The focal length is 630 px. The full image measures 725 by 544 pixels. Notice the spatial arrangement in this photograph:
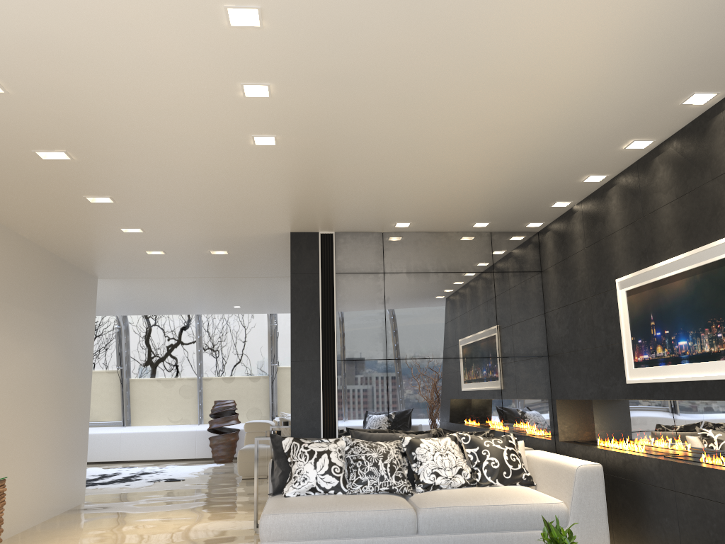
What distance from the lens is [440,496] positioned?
16.1 feet

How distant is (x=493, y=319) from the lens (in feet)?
21.0

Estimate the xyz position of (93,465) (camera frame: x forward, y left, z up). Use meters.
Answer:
(12.68, 5.44, -3.91)

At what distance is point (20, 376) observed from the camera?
624 centimetres

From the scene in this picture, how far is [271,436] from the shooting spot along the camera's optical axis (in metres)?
5.64

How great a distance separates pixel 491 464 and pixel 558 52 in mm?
3584

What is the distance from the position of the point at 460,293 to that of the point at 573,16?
3848mm

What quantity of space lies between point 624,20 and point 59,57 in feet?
8.85

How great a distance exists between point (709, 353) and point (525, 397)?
262 cm

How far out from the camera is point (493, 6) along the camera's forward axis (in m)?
2.75

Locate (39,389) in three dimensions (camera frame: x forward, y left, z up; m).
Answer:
(6.67, 3.43, -1.25)

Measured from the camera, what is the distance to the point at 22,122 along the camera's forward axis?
3.77m

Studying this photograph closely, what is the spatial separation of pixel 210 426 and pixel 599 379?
9203mm

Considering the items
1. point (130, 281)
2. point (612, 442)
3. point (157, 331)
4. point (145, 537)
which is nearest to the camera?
point (612, 442)

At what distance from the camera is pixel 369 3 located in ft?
8.92

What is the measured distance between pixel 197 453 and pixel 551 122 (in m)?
11.3

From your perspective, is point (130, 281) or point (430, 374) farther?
point (130, 281)

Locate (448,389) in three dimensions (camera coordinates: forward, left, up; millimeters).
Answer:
(6236, -854, -1171)

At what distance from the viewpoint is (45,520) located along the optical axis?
681cm

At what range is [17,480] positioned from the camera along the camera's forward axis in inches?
242

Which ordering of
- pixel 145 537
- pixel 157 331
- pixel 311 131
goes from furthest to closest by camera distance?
pixel 157 331, pixel 145 537, pixel 311 131

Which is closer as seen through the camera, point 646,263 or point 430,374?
point 646,263

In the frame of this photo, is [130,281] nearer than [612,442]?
No
